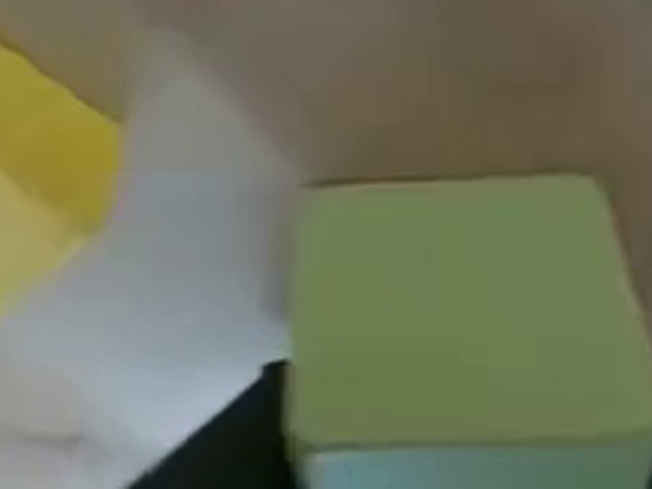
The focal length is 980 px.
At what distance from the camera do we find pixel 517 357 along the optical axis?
82mm

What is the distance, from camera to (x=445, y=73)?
0.300ft

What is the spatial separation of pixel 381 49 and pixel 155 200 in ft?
0.10

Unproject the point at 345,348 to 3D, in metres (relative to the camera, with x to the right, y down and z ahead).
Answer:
(0.002, 0.009, 0.084)

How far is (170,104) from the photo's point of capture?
94 mm

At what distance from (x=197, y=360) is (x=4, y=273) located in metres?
0.03

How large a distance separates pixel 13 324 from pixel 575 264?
66 mm

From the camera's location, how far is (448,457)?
78mm

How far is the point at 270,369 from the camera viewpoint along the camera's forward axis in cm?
10.2

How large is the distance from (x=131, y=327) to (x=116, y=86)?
35 mm

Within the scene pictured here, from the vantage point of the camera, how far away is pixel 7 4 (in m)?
0.09

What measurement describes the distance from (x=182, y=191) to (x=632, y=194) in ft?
0.15

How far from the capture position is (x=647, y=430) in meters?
0.08

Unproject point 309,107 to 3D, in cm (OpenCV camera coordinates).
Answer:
(-0.2, -1.3, 9.4)

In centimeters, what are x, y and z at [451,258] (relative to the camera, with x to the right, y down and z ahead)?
(1.1, 0.1, 9.0)

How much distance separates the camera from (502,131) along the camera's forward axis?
9.6 centimetres

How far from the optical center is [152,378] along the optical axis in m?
0.12
